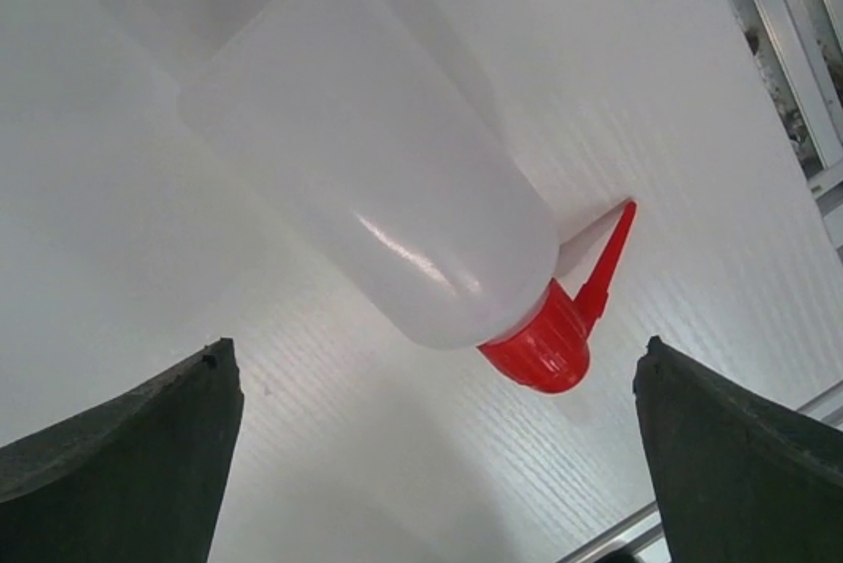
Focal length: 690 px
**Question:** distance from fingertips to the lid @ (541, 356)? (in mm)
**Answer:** Approximately 73 millimetres.

